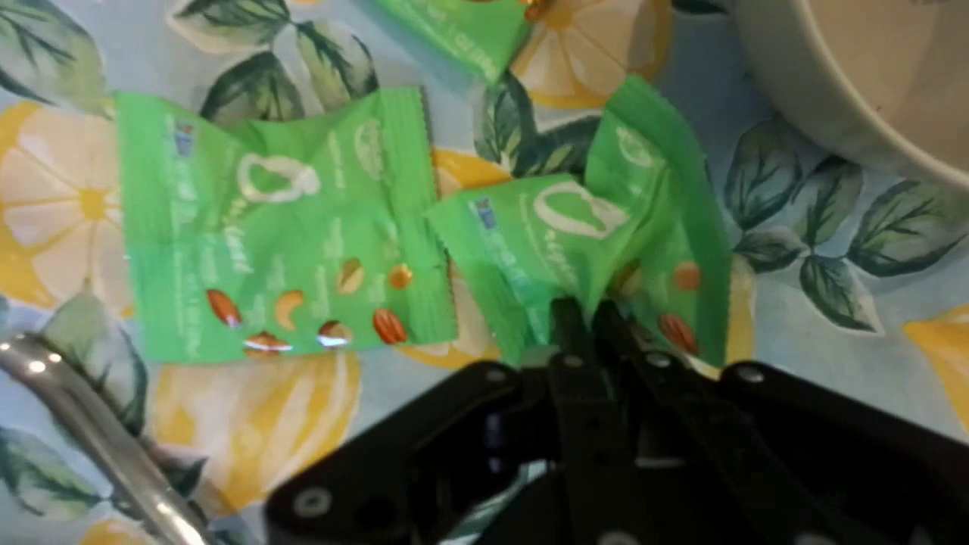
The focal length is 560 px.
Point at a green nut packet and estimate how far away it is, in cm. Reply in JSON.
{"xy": [561, 216], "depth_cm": 16.4}
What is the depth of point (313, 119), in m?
0.179
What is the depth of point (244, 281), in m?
0.171
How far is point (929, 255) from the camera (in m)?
0.199
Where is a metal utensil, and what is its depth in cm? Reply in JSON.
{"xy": [106, 440], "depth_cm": 18.8}
